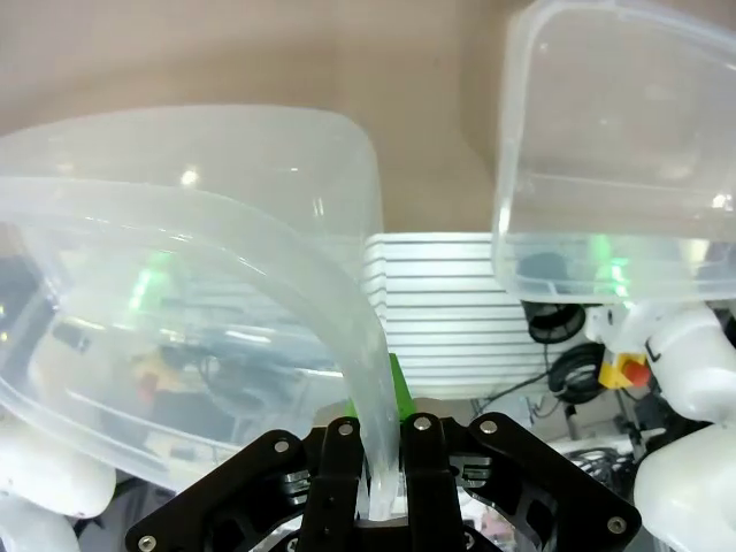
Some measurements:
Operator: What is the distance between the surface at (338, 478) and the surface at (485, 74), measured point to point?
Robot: Around 28 centimetres.
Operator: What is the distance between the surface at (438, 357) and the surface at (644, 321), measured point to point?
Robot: Around 36 centimetres.
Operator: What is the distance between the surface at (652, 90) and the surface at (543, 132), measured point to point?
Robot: Around 11 centimetres.
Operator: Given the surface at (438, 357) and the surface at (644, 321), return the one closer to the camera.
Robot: The surface at (644, 321).
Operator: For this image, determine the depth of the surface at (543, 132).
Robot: Around 30 centimetres.
